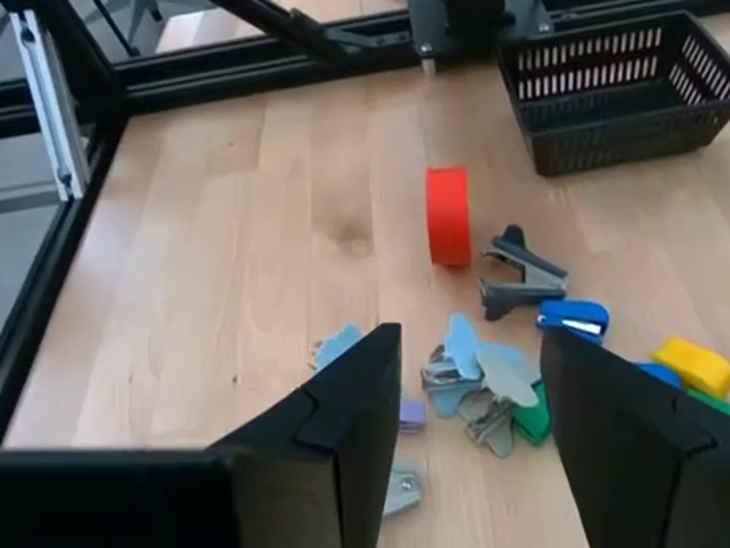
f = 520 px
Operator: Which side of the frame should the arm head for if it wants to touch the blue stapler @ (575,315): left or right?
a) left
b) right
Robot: b)
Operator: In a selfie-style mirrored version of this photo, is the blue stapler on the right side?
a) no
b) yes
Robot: a)
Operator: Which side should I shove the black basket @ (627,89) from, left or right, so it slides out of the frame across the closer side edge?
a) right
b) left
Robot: b)
